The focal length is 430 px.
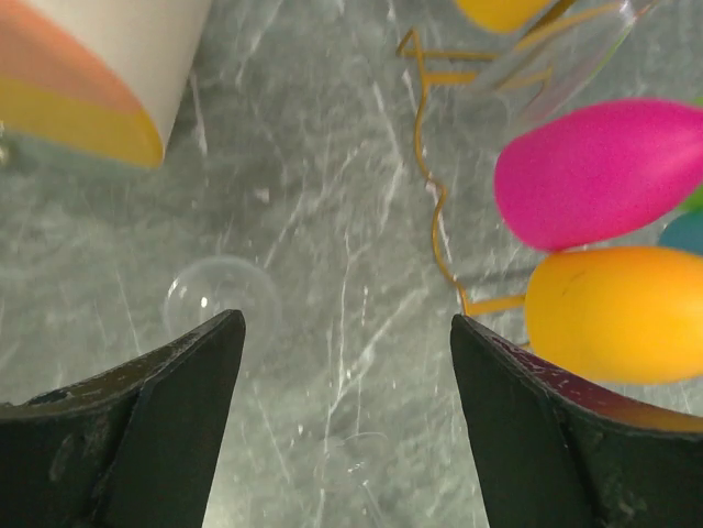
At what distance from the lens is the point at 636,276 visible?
220mm

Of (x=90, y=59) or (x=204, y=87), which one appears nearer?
(x=90, y=59)

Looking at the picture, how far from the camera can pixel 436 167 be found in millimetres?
467

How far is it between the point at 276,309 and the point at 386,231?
13.6 cm

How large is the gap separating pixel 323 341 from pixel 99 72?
286 mm

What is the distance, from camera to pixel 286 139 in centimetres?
42.1

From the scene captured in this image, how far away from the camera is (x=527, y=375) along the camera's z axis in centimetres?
9.3

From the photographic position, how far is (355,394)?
0.416m

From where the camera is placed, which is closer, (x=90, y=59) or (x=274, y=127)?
(x=90, y=59)

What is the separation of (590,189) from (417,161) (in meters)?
0.253

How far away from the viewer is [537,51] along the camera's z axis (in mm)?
279

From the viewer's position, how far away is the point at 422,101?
46.8cm

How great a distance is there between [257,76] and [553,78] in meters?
0.270

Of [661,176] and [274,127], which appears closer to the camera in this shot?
[661,176]

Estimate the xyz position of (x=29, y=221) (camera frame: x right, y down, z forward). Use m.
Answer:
(-0.265, -0.037, 0.351)

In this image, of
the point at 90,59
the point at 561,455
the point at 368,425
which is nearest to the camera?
the point at 561,455

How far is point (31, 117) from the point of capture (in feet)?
0.802

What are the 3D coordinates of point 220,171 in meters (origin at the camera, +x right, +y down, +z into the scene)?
(-0.121, -0.089, 0.400)

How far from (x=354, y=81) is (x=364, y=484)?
1.322 ft

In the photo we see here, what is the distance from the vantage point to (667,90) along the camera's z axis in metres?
0.584

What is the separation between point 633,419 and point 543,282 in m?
0.214

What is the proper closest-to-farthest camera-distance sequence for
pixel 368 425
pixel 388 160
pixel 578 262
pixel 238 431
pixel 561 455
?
pixel 561 455 → pixel 578 262 → pixel 238 431 → pixel 368 425 → pixel 388 160

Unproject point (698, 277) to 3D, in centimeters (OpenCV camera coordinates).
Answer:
(16.7, 0.5, 20.4)
